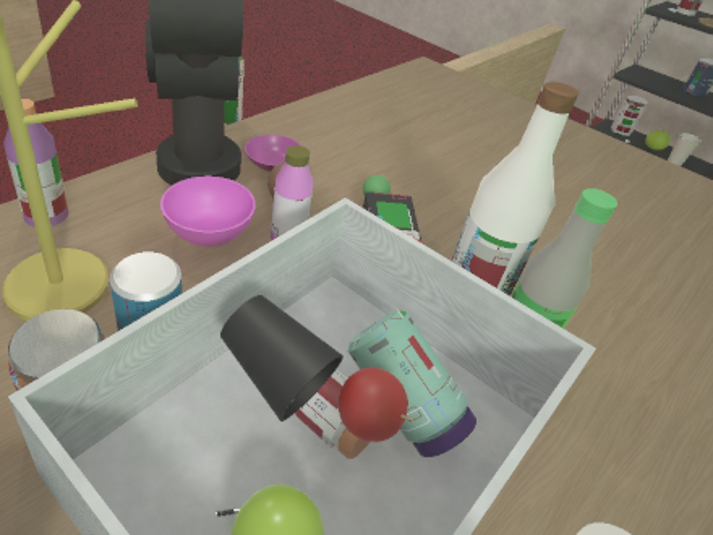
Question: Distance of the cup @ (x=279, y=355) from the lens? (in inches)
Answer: 18.2

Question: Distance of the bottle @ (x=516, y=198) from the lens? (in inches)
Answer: 22.2

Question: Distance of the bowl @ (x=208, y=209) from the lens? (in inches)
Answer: 30.3

